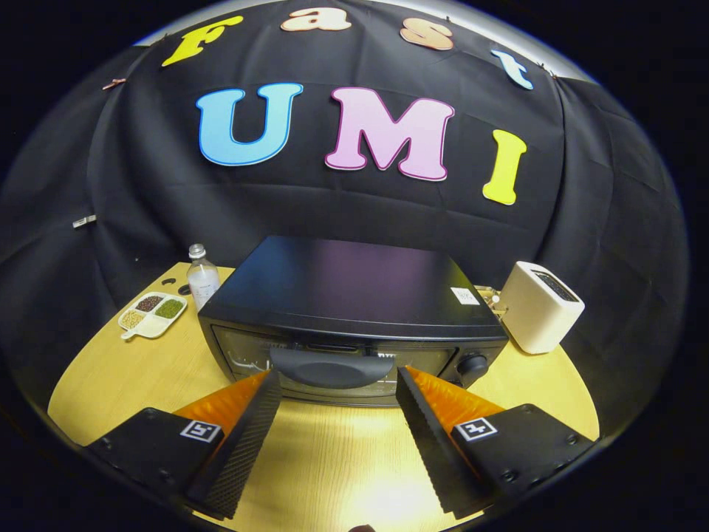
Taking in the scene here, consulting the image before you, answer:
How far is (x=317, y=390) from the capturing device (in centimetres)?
24.8

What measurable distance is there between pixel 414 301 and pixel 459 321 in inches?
2.11

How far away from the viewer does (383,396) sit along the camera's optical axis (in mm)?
255

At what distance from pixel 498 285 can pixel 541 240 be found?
1.009 ft

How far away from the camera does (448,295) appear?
10.40 inches

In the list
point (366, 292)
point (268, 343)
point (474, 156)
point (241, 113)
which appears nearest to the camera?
point (268, 343)

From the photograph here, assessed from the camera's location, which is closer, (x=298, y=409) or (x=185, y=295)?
(x=298, y=409)

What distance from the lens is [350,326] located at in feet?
0.657

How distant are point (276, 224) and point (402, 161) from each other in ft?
1.459

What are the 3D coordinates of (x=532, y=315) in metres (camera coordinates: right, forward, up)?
(0.365, 0.383, -0.107)

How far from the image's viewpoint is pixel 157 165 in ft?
1.792

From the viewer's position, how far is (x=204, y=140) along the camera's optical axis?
0.560 meters

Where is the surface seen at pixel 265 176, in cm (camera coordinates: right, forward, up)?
(-26.2, 64.7, 31.3)

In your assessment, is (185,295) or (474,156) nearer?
(185,295)

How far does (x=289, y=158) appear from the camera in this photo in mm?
627

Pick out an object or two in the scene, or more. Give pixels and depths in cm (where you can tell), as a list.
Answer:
- cream pop-up toaster [541,307]: 36.0 cm
- round wooden table [117,376]
- clear plastic bottle [201,276]
- control knob [472,363]: 20.3 cm
- black toaster oven [346,295]: 24.1 cm

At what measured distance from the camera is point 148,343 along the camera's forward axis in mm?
303

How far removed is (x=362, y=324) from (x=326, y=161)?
600 mm
